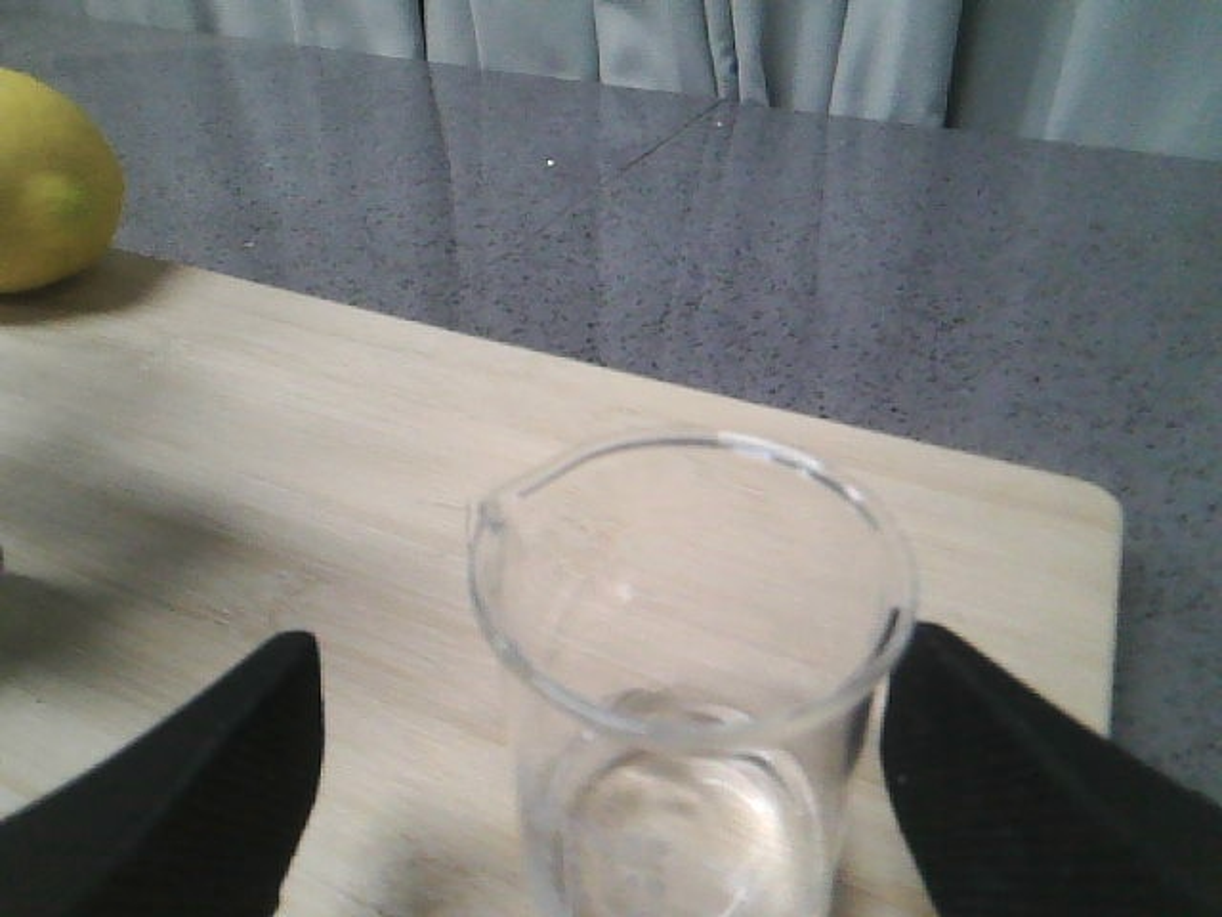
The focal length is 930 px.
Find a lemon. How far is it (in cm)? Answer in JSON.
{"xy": [62, 176], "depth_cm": 26.0}
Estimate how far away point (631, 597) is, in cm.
15.4
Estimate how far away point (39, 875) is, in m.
0.07
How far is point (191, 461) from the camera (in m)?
0.22
